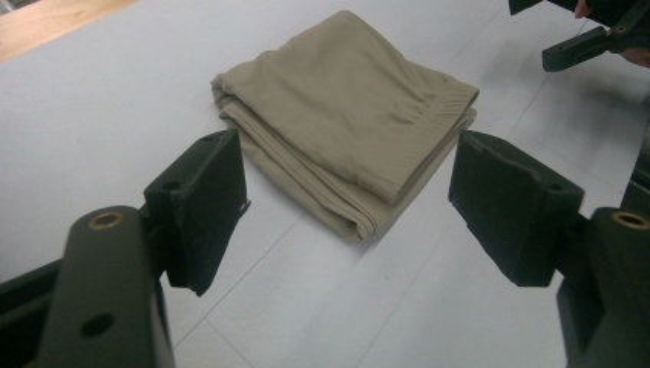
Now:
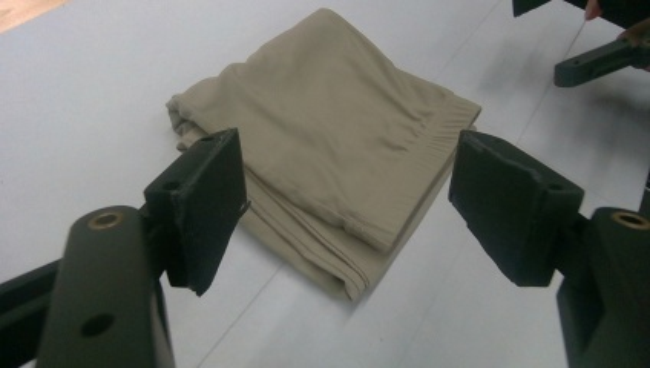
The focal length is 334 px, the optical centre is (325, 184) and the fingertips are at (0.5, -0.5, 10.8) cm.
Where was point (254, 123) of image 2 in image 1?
[283, 98]
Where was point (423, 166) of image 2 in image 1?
[427, 136]
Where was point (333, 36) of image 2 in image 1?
[351, 32]
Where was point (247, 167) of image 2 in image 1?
[276, 132]
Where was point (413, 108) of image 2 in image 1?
[419, 91]
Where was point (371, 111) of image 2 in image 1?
[383, 93]
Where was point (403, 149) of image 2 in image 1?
[410, 123]
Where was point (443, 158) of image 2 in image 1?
[445, 131]
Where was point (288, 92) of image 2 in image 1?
[312, 76]
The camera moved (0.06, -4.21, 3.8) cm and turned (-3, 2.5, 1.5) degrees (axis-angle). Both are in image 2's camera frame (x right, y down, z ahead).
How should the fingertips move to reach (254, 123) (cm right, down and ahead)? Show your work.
Match in image 1: (283, 98)
Lens distortion: small
Without the rotation = (283, 98) rotated by (3, -2.5, -1.5) degrees = (265, 80)
Parallax in y = 80 - 123 = -43 px
Pixels from centre = 80 - 184 = -104 px
Depth = (focal length × move down - pixels from centre × move ahead) / parallax = (334 × (-4.21) - (-104) × 3.8) / (-43) = (-1406.14 - (-395.2)) / (-43) = -1010.94 / (-43) = 23.5 cm
Right of the camera = (x - centre x) × depth / focal length = (254 - 325) × 23.5 / 334 = -5.0 cm
Down from the camera = (y - centre y) × depth / focal length = (123 - 184) × 23.5 / 334 = -4.3 cm
Offset = (right, down, depth) - fingertips = (-5.0, -4.3, 23.5) - (0.5, -0.5, 10.8) = (-5.5, -3.8, 12.7) cm
Is that point where the fingertips would close? no
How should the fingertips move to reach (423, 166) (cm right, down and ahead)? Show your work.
Match in image 1: (427, 136)
Lens distortion: small
Without the rotation = (427, 136) rotated by (3, -2.5, -1.5) degrees = (411, 116)
Parallax in y = 116 - 166 = -50 px
Pixels from centre = 116 - 184 = -68 px
Depth = (focal length × move down - pixels from centre × move ahead) / parallax = (334 × (-4.21) - (-68) × 3.8) / (-50) = (-1406.14 - (-258.4)) / (-50) = -1147.74 / (-50) = 23.0 cm
Right of the camera = (x - centre x) × depth / focal length = (423 - 325) × 23.0 / 334 = 6.7 cm
Down from the camera = (y - centre y) × depth / focal length = (166 - 184) × 23.0 / 334 = -1.2 cm
Offset = (right, down, depth) - fingertips = (6.7, -1.2, 23.0) - (0.5, -0.5, 10.8) = (6.2, -0.7, 12.2) cm
Is that point where the fingertips would close? no
